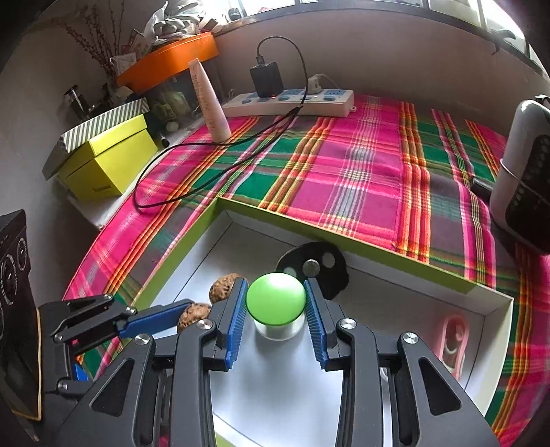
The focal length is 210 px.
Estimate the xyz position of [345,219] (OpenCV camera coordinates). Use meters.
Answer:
(0.060, -0.009, 0.170)

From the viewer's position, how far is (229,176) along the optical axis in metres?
0.247

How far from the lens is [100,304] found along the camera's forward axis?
4.19 inches

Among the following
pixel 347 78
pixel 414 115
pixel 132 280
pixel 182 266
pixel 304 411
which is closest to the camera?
pixel 304 411

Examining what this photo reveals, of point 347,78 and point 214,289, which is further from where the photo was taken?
point 347,78

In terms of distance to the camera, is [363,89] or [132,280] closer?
[132,280]

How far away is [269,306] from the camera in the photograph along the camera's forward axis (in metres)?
0.108

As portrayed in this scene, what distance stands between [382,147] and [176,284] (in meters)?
0.264

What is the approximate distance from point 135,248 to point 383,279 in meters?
0.262

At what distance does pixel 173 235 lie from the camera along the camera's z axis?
0.697ft

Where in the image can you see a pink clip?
(452, 337)

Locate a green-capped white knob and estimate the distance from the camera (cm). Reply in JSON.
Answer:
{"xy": [276, 299], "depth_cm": 11.0}

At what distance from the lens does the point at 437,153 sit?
193 mm

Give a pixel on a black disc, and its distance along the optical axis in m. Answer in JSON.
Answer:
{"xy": [313, 268], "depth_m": 0.124}

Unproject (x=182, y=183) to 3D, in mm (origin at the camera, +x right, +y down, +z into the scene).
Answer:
(-125, -65, 267)

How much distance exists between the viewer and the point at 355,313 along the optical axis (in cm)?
12.3

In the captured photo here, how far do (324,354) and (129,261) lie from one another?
237 millimetres

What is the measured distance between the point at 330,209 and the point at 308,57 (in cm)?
40.2

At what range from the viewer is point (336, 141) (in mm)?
241

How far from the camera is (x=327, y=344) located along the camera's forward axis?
0.070 meters
